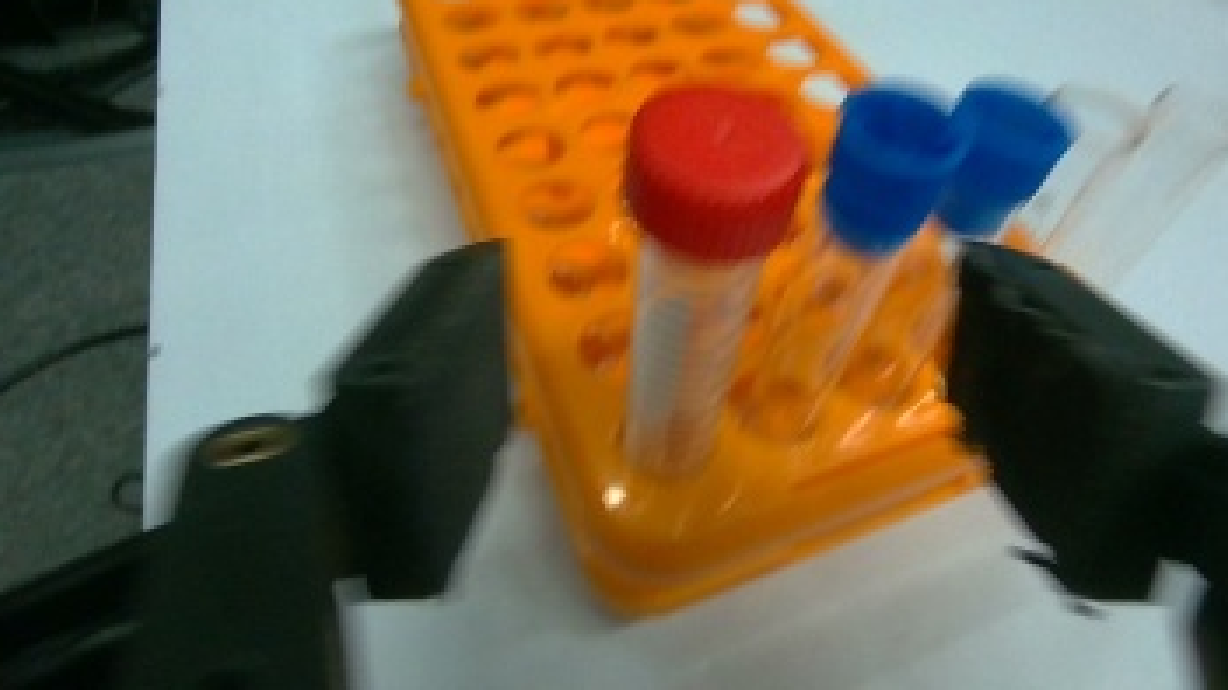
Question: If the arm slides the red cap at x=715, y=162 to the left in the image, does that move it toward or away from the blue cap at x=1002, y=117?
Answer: away from

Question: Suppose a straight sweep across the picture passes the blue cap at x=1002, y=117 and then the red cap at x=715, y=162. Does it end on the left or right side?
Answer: left

